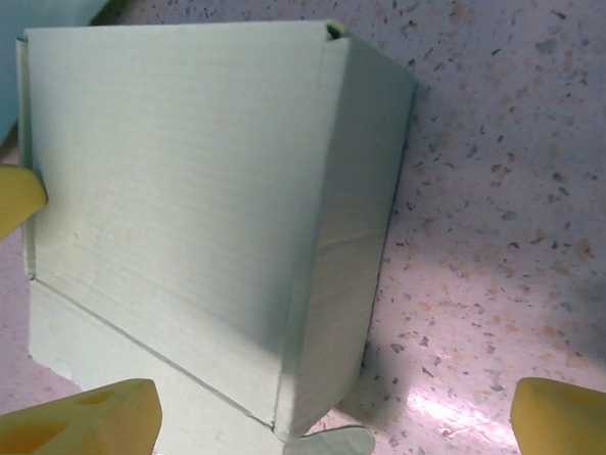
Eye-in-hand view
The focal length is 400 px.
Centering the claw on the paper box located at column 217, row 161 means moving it 32 mm to the left and 46 mm up.
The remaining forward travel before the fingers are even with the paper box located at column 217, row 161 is 39 mm.
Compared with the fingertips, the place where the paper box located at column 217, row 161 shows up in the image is higher.
